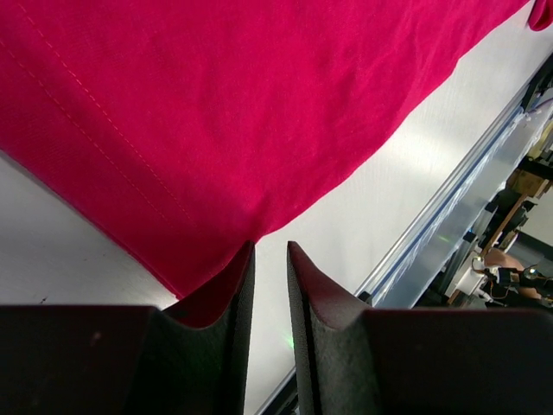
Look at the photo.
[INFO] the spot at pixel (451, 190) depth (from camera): 46 cm
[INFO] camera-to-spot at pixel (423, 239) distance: 49 cm
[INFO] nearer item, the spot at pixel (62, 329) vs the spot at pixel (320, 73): The spot at pixel (62, 329)
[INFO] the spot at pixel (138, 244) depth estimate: 11 cm
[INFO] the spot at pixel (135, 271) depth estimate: 12 cm
